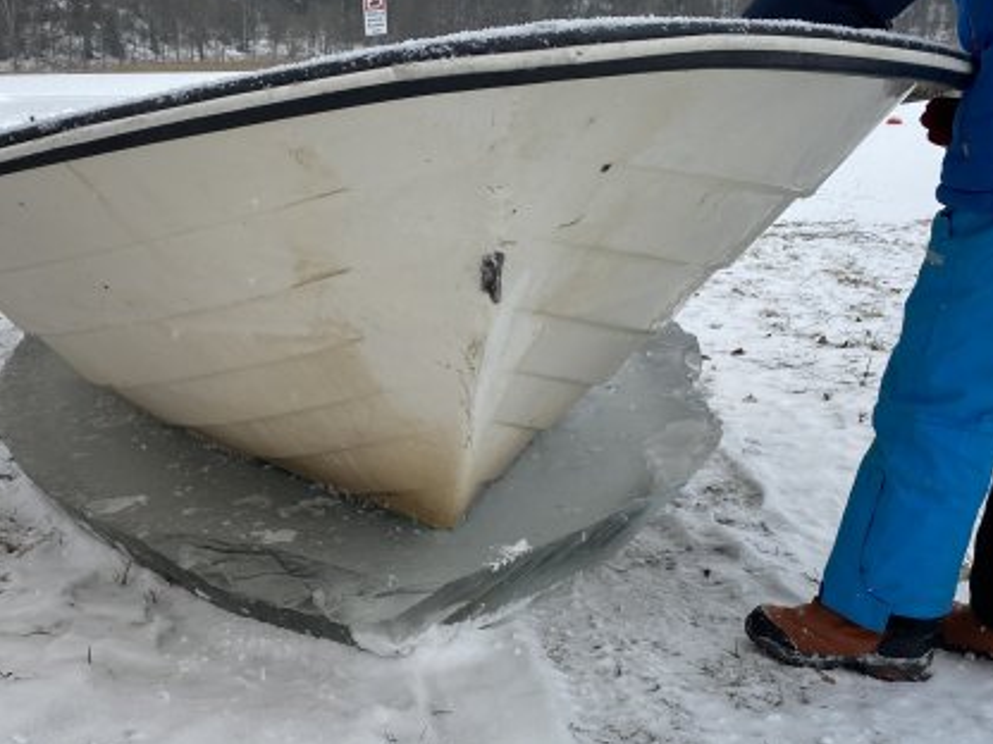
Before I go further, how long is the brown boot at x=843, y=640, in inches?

Roughly 10.3 inches.

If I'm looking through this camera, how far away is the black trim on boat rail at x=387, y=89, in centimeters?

Roughly 126.8 centimeters.

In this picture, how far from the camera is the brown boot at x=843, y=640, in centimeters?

Roughly 163.9 centimeters.

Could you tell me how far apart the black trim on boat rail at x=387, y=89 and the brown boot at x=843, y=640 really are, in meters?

Roughly 0.963 meters.

